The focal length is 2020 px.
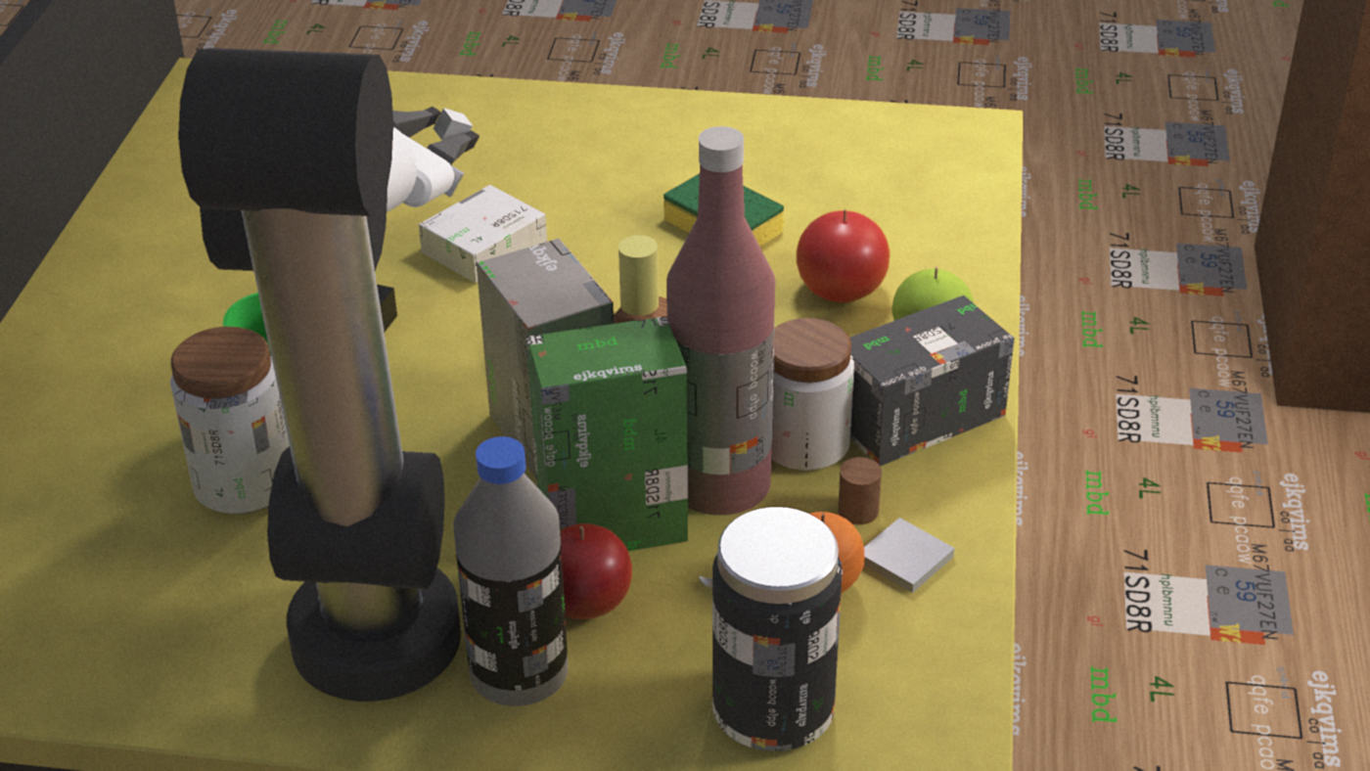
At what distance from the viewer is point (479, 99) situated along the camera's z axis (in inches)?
77.39

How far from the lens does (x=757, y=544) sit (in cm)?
124.8

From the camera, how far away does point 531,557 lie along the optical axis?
1267mm

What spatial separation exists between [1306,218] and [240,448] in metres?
1.480

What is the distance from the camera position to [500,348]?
59.21 inches

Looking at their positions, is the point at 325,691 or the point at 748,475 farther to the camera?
the point at 748,475

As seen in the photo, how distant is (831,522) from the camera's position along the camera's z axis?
140.1cm

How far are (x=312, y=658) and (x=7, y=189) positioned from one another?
1.902 ft

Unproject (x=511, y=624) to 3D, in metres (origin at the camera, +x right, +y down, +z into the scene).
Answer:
(-0.112, 0.154, 1.297)

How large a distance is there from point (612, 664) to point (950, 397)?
34.7cm

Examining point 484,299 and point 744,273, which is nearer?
point 744,273

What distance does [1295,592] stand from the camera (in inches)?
90.06

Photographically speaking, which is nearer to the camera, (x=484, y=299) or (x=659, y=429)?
(x=659, y=429)

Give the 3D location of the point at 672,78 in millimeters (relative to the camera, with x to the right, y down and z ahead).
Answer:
(-19, -487, 3206)

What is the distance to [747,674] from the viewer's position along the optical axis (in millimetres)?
1267

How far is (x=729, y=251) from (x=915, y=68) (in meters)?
1.937

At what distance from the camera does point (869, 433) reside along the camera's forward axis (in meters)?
1.527
